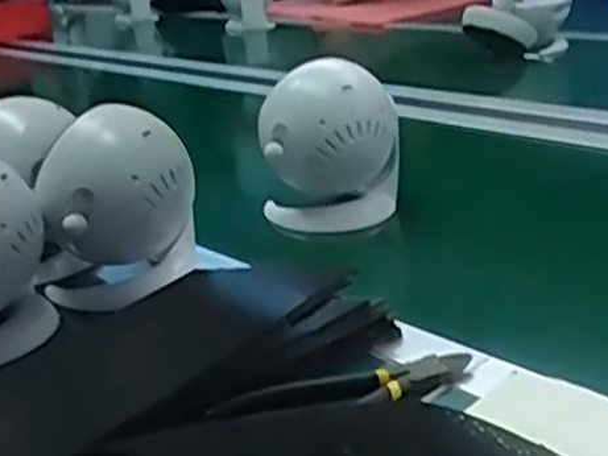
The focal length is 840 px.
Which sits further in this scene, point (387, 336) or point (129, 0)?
point (129, 0)

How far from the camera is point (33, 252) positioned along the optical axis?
55.3 cm

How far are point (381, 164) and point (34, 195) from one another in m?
0.28

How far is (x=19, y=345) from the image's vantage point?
21.73 inches

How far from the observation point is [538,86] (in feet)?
4.17

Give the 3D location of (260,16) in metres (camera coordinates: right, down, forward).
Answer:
(-0.085, -0.414, 1.640)

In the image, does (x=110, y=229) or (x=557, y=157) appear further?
(x=557, y=157)

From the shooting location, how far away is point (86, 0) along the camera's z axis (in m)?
2.53

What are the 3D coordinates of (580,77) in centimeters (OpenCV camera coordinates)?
(43.5, -23.7, 132.7)

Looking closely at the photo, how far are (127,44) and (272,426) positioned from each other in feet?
5.31

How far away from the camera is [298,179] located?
2.308ft

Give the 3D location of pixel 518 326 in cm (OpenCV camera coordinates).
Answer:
(20.4, 9.3, 79.8)

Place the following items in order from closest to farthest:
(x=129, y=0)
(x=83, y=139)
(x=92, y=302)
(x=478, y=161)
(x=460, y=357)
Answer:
(x=460, y=357), (x=83, y=139), (x=92, y=302), (x=478, y=161), (x=129, y=0)

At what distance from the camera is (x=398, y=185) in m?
0.73

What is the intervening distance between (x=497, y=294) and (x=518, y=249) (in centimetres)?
4.6

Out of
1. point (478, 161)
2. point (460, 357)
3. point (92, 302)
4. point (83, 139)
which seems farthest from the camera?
point (478, 161)

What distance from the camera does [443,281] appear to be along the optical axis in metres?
0.76

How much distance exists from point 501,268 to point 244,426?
48.0cm

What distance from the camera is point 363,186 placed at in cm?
73.2

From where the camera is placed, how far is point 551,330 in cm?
80.7

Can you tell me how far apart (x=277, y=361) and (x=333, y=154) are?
0.751 ft

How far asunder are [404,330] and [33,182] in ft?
0.89
